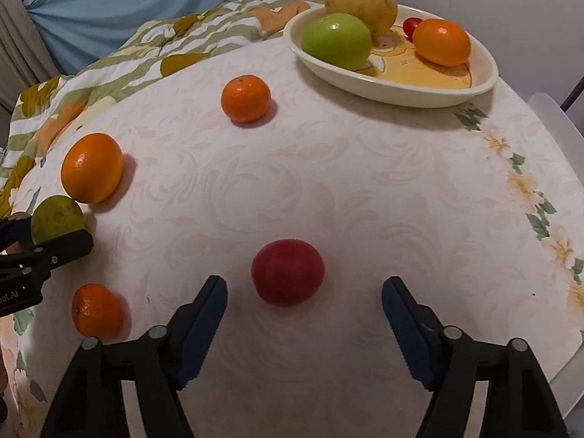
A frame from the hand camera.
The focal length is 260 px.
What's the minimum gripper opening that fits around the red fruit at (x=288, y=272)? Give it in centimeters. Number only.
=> 3.3
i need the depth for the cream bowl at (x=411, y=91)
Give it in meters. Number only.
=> 0.137
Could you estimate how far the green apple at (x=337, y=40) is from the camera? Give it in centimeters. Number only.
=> 15.4
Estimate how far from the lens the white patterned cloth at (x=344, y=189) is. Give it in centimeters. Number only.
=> 14.8
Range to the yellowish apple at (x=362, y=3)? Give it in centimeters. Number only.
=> 16.5
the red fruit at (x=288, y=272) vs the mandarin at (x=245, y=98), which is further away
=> mandarin
